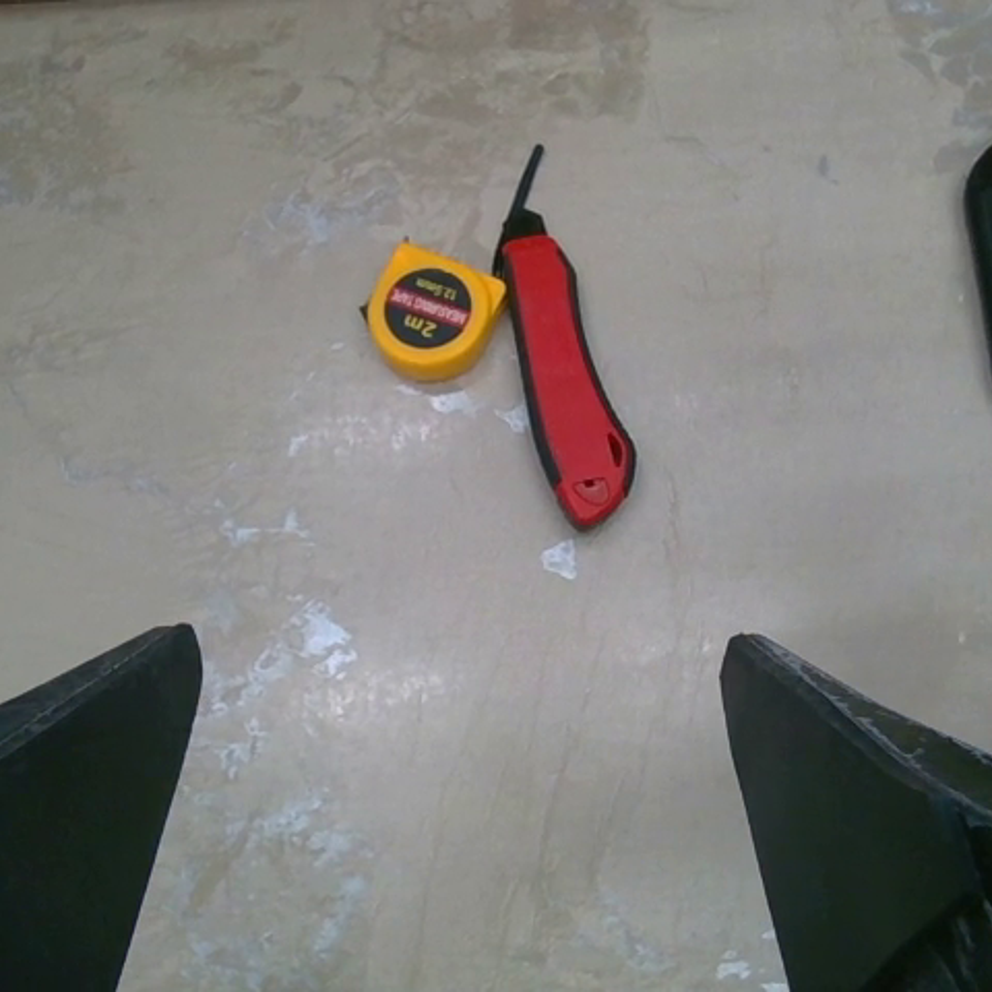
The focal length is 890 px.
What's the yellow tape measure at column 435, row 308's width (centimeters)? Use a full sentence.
The width of the yellow tape measure at column 435, row 308 is 5.7 cm.
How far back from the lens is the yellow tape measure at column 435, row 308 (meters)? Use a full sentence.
In this image, the depth of the yellow tape measure at column 435, row 308 is roughly 0.407 m.
